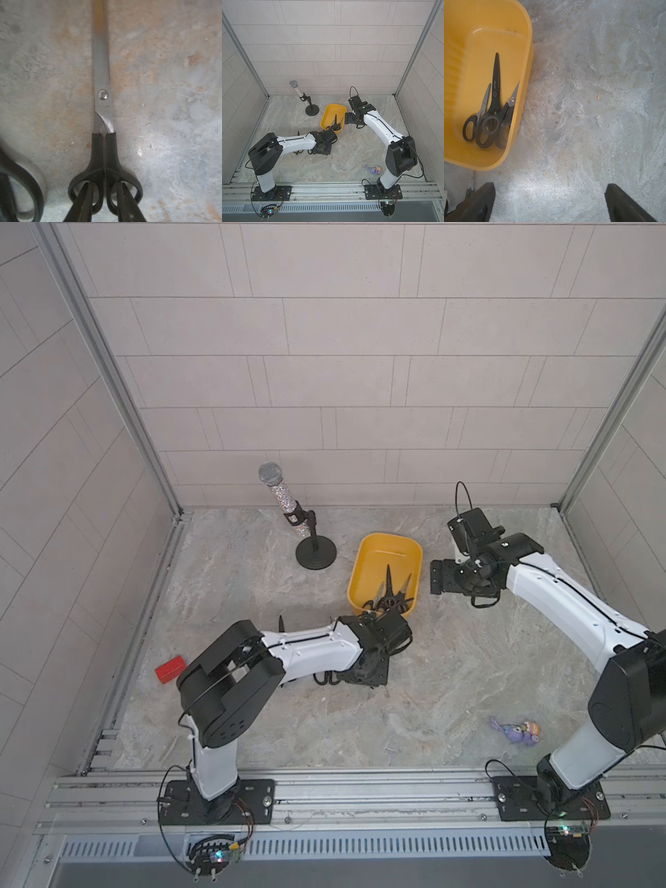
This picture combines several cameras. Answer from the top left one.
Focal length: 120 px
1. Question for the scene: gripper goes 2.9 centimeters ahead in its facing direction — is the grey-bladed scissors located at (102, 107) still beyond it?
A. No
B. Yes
A.
